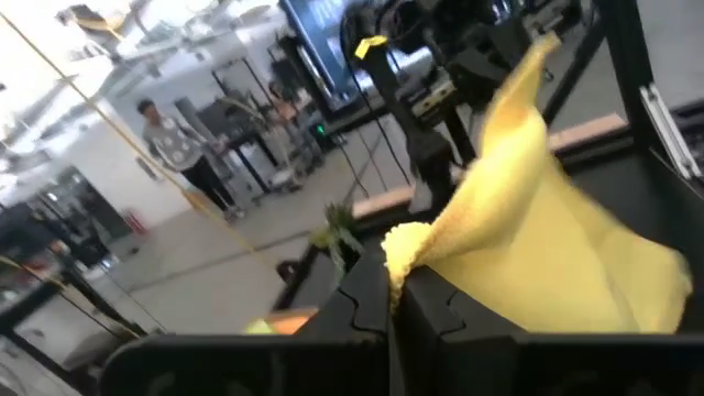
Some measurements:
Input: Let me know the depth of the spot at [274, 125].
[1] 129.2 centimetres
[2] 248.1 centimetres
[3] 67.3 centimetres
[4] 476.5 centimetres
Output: 4
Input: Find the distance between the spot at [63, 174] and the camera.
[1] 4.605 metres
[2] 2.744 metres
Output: 1
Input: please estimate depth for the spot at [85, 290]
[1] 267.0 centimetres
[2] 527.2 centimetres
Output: 1
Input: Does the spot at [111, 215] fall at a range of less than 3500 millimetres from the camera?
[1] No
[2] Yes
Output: 1
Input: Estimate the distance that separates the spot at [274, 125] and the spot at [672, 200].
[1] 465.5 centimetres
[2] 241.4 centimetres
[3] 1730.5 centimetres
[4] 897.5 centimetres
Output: 1
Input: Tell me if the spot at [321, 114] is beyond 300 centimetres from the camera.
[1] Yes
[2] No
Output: 2
